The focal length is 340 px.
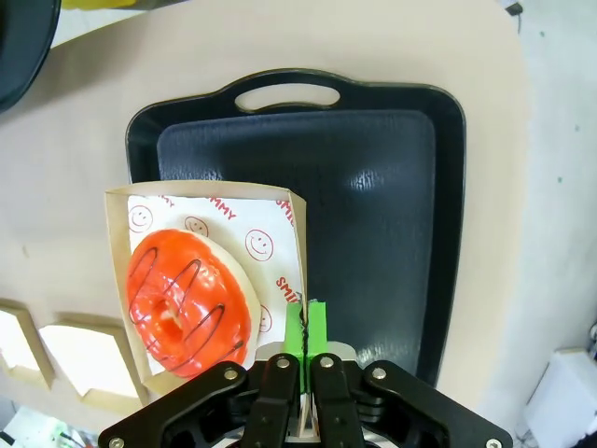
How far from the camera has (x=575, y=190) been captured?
3.543 feet

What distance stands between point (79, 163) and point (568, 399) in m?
1.993

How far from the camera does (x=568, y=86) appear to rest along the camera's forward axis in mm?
933

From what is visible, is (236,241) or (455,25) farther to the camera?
(455,25)

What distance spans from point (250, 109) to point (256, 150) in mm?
36

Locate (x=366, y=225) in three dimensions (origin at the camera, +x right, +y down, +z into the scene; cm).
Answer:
(5.9, -0.5, 29.8)

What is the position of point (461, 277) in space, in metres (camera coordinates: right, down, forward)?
(0.162, 0.046, 0.312)

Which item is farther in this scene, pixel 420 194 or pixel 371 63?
pixel 420 194

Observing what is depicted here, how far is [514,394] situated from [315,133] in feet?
6.338

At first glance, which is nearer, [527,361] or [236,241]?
[236,241]

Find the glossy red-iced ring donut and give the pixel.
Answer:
(186, 303)

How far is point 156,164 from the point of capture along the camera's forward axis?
29.2 centimetres

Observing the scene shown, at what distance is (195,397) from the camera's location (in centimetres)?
8.5

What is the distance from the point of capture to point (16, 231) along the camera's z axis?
337 mm

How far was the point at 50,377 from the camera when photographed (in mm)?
411

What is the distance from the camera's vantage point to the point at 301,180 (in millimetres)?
291

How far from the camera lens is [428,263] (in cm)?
30.4

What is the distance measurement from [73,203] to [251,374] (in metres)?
0.330

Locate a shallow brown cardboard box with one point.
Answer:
(201, 189)
